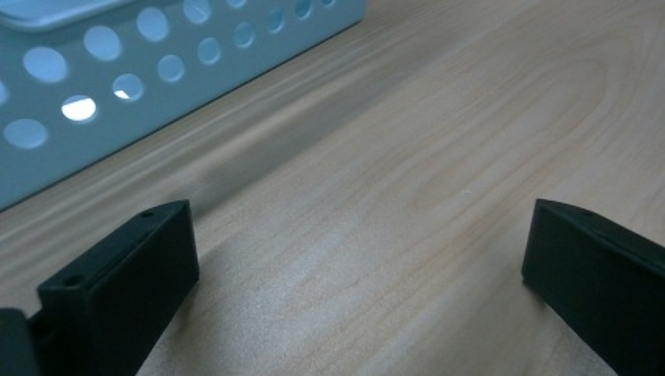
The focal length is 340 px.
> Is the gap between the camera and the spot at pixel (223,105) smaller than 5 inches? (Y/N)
N
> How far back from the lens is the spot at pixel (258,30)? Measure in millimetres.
189 millimetres
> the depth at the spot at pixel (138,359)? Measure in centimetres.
7.1 centimetres
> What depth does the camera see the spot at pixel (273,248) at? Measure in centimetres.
14.1 centimetres
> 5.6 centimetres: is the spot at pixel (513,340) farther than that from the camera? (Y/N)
Y
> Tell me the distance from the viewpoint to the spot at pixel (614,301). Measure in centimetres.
7.1 centimetres
